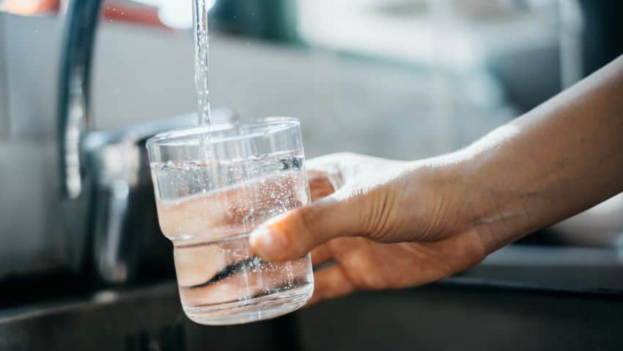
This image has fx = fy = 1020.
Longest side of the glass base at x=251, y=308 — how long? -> 6.1 cm
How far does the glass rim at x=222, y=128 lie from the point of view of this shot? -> 49.4 cm
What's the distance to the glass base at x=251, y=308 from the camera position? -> 50.0 cm
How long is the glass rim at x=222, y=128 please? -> 7.7 cm
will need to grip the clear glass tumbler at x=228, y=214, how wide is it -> 7.4 cm
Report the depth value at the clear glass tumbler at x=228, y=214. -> 49.5 cm
